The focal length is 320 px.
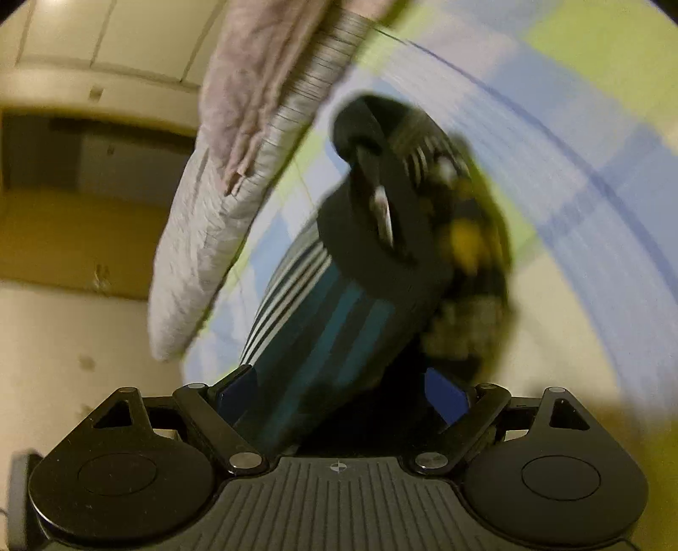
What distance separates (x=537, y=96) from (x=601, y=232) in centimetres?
11.6

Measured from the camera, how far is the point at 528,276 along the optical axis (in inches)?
7.45

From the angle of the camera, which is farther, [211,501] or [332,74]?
[332,74]

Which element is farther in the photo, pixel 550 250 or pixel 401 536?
pixel 550 250

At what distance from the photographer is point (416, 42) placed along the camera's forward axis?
0.848 ft

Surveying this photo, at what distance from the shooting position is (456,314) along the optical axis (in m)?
0.172

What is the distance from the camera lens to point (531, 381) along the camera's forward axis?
18.1 centimetres

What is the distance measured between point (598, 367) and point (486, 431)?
14.3cm

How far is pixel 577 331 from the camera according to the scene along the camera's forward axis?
160mm

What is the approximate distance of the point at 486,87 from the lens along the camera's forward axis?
205 millimetres

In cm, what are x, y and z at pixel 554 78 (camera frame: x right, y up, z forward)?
(16.2, 16.7, 15.6)

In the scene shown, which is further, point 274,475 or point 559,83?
point 559,83

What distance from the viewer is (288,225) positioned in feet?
1.405

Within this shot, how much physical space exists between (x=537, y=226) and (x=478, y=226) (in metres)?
0.054

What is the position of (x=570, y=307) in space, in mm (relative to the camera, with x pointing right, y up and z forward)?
(146, -8, 165)

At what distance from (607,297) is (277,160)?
45.4 cm

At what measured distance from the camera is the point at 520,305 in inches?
7.58
